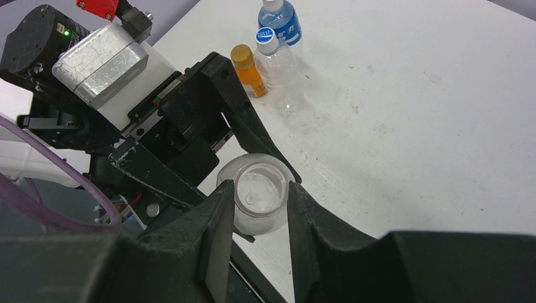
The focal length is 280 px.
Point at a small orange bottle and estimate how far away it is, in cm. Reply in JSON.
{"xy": [241, 53], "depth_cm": 50.5}
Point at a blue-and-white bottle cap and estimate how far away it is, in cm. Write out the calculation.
Position in the image: (267, 40)
Edges: (263, 28), (270, 53)
Size in the image = sqrt((270 - 263)^2 + (53 - 28)^2) = 26 px
True size ≈ 3.6 cm
Depth = focal length * true size / size in the image = 280 * 3.6 / 26 = 38.8 cm
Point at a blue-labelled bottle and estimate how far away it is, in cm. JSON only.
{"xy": [278, 17], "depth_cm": 44.1}
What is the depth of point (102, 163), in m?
0.466
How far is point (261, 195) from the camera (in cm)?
15.1
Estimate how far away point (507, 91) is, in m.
0.491
